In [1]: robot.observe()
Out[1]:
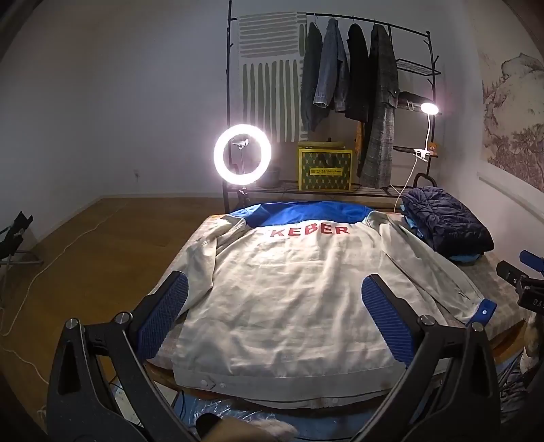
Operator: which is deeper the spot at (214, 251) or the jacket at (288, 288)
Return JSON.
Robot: {"result": "spot at (214, 251)"}
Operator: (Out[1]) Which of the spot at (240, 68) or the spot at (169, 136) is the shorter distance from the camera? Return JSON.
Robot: {"result": "spot at (240, 68)"}
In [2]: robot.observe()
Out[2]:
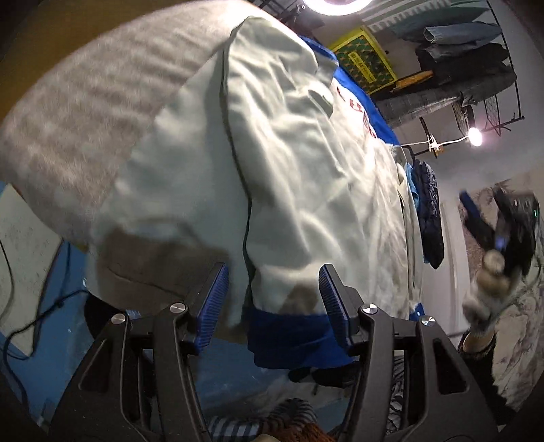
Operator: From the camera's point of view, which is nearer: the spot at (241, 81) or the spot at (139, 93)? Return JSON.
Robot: {"result": "spot at (139, 93)"}
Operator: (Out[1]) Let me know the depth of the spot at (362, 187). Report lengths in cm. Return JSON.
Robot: {"result_cm": 130.6}
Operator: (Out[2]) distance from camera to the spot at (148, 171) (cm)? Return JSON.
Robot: {"result_cm": 12.4}
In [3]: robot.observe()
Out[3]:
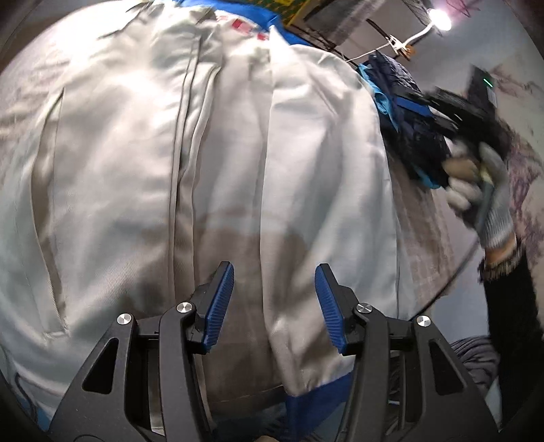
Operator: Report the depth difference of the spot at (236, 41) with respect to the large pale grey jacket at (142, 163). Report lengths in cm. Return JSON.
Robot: {"result_cm": 11.8}
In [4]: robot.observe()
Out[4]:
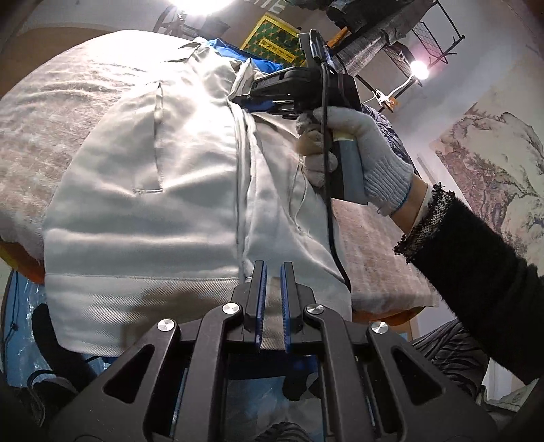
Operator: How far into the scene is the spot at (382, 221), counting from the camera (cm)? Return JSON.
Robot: {"result_cm": 41.3}
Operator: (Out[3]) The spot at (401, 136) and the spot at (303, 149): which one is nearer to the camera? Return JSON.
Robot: {"result": "spot at (303, 149)"}
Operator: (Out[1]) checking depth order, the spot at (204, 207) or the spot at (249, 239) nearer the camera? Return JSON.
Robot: {"result": "spot at (249, 239)"}
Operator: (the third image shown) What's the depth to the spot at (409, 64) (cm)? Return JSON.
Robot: {"result_cm": 106.6}
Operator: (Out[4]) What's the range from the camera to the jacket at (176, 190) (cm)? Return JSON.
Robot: {"result_cm": 13.6}
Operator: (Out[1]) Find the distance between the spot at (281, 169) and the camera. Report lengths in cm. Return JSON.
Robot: {"result_cm": 137.2}
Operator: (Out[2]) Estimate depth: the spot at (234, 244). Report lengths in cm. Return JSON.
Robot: {"result_cm": 15.1}
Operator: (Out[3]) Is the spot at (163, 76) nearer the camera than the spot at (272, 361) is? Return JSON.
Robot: {"result": false}
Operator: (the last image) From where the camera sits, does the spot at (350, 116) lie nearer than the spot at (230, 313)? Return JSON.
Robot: {"result": false}
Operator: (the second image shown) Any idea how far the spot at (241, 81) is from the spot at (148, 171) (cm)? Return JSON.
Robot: {"result_cm": 12.8}
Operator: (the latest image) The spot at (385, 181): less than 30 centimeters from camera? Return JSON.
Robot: {"result": true}
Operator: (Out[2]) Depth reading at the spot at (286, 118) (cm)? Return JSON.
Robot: {"result_cm": 21.0}
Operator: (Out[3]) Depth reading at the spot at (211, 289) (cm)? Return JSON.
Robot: {"result_cm": 8.7}
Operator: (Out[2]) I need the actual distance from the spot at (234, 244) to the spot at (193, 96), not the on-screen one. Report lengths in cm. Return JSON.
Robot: {"result_cm": 13.8}
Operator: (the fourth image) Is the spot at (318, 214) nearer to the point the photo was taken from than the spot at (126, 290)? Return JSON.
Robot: {"result": false}
